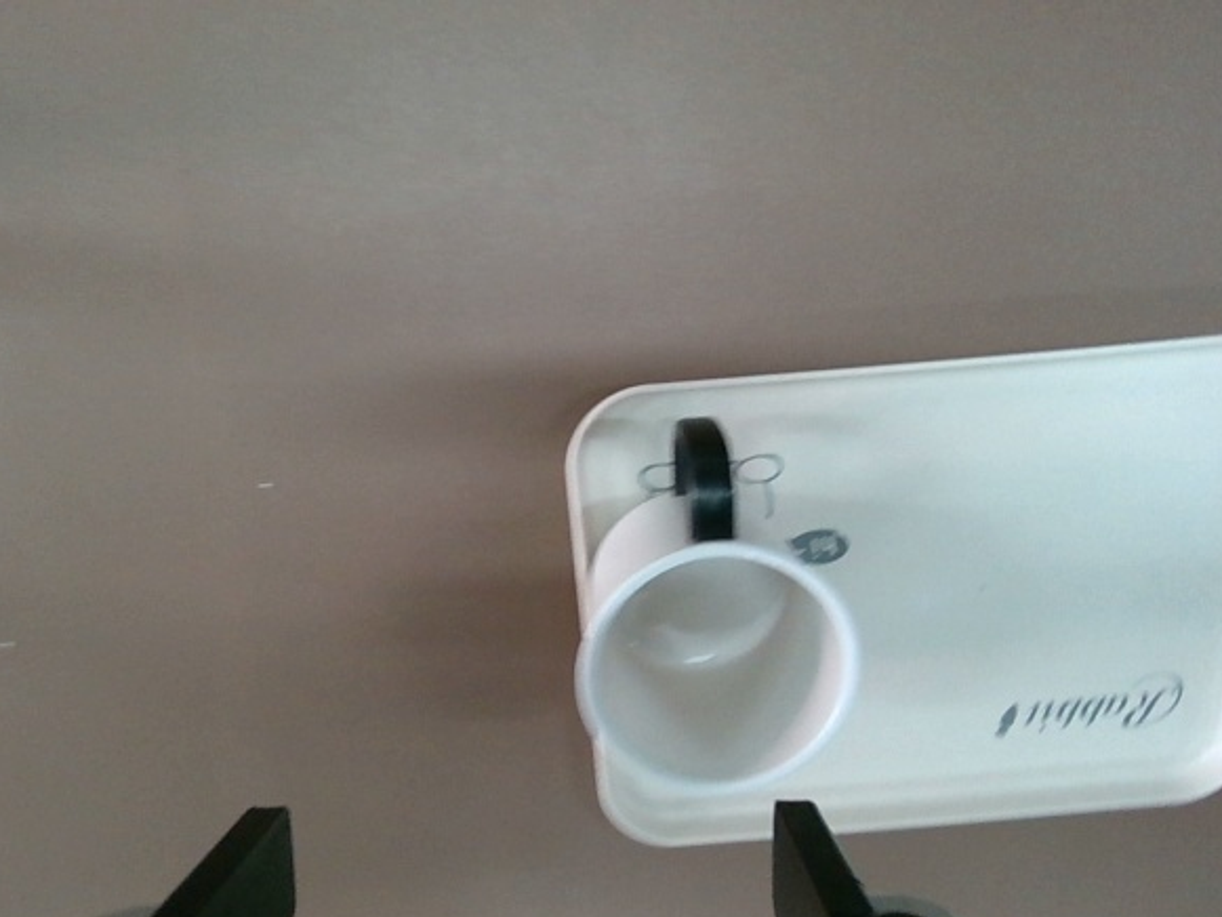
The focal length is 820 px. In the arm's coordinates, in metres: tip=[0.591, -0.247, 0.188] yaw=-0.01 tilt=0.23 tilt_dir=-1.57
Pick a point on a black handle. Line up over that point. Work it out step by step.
Black handle: pixel (697, 442)
Spot straight below the gripper: (562, 519)
Offset right in the image ≈ 0.049 m
Offset up in the image ≈ 0.046 m
Image right, in the arm's axes = (cos(yaw), sin(yaw)) = (cos(-0.01), sin(-0.01)) = (1.000, -0.010)
Image up, in the arm's axes = (-sin(yaw), cos(yaw)) = (0.010, 1.000)
Move = offset right × image right + offset up × image up = 0.049 × (1.000, -0.010) + 0.046 × (0.010, 1.000) = (0.049, 0.046) m
Target = tip + move = (0.591, -0.247) + (0.049, 0.046) = (0.640, -0.201) m
Length of the move = √(0.049² + 0.046²) = 0.067 m
Lined up before moving (within 0.02 m)? 0.067 ≥ 0.02, so no
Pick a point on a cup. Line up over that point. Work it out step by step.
Cup: pixel (720, 646)
Spot straight below the gripper: (562, 519)
Offset right in the image ≈ 0.069 m
Offset up in the image ≈ -0.060 m
Image right, in the arm's axes = (cos(yaw), sin(yaw)) = (cos(-0.01), sin(-0.01)) = (1.000, -0.010)
Image up, in the arm's axes = (-sin(yaw), cos(yaw)) = (0.010, 1.000)
Move = offset right × image right + offset up × image up = 0.069 × (1.000, -0.010) + (-0.060) × (0.010, 1.000) = (0.068, -0.061) m
Target = tip + move = (0.591, -0.247) + (0.068, -0.061) = (0.659, -0.308) m
Length of the move = √(0.068² + (-0.061)²) = 0.091 m
Lined up before moving (within 0.02 m)? 0.091 ≥ 0.02, so no
